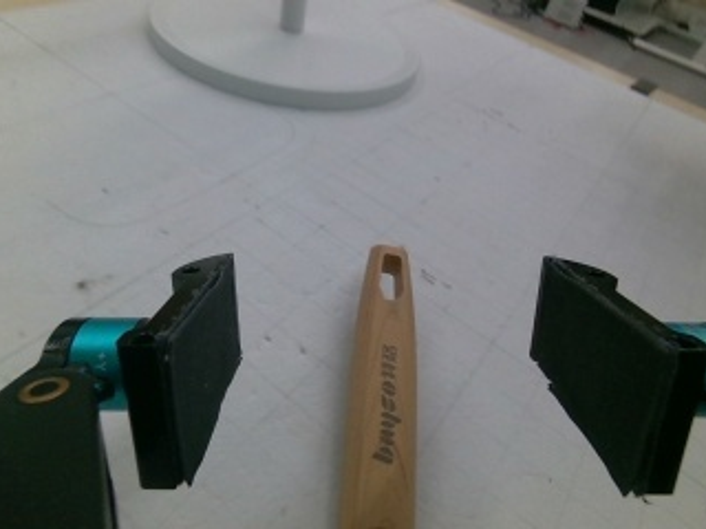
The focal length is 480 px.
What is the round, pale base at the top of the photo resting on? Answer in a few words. The white surface
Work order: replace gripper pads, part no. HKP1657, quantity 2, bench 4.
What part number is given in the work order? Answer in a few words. HKP1657
Camera-to-point (358, 109) range? Tell me briefly. I'd say 0.325 meters.
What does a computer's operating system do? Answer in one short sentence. It manages the computer's hardware and lets other programs run on it.
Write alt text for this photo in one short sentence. A wooden handle with printed lettering lies between two black gripper fingers over a scuffed white surface.
What depth would a depth sensor at the camera report for the handle at (380, 397)? Tell me briefly. Close to 0.152 meters.
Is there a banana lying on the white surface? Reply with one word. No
